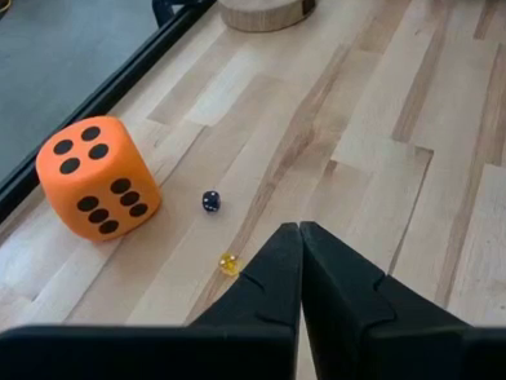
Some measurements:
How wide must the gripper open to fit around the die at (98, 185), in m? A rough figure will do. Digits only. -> 0.08
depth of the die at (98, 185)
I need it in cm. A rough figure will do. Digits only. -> 33
